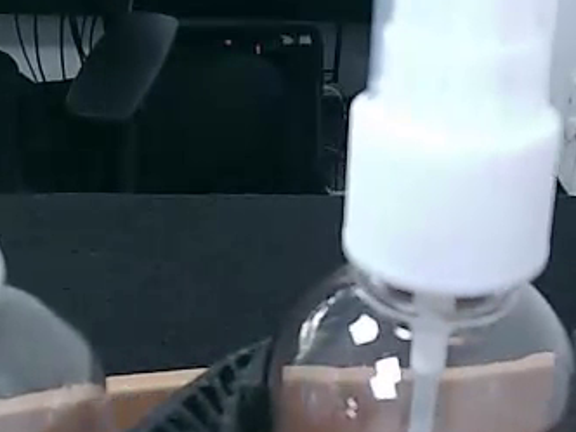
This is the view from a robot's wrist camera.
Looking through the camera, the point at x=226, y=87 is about 105.0 cm away.
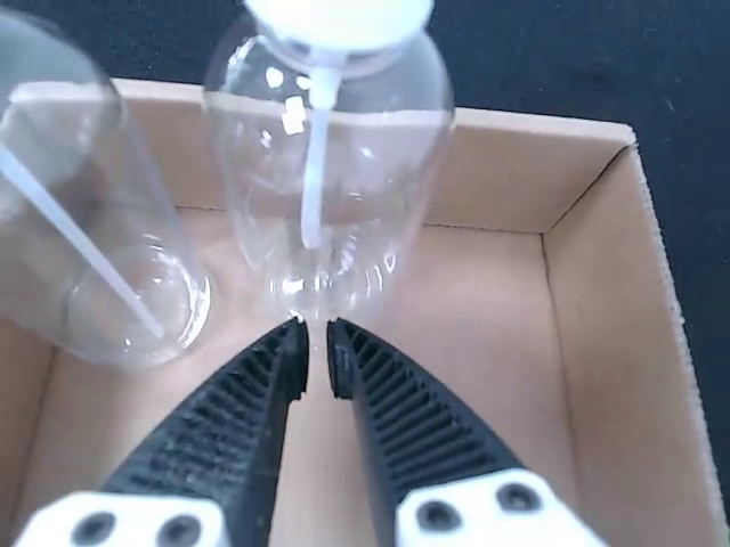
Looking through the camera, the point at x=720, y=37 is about 22.2 cm away.
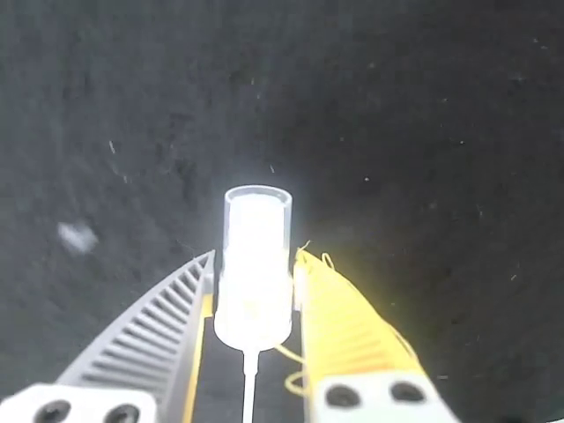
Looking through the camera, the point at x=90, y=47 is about 11.9 cm away.
